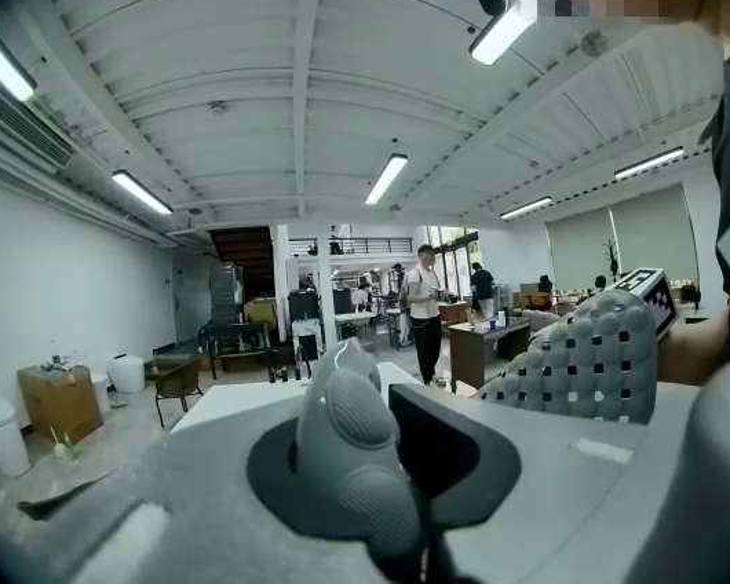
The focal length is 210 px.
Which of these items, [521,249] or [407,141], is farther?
[521,249]

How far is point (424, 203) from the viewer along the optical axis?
381.0 cm

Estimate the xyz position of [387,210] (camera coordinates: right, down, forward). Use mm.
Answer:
(462, -1691, 4059)

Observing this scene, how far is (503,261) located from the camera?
5.359 meters

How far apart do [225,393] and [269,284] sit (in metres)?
4.006

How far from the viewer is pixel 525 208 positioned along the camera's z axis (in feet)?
10.465

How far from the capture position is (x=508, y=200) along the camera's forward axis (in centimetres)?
351.7

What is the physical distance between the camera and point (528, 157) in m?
2.057

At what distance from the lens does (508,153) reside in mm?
2052

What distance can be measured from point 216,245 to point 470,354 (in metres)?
4.904

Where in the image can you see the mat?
(278, 471)

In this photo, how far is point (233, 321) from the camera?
11.455ft

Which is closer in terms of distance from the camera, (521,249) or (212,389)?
(212,389)

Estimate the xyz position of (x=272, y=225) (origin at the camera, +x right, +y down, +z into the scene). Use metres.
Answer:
(-1.741, -1.237, 3.588)

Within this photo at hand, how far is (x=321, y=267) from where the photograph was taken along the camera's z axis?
146.60 inches

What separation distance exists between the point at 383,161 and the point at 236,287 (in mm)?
3359

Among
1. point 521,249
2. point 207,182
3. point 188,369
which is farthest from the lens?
point 521,249

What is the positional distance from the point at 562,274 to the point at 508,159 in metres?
3.744
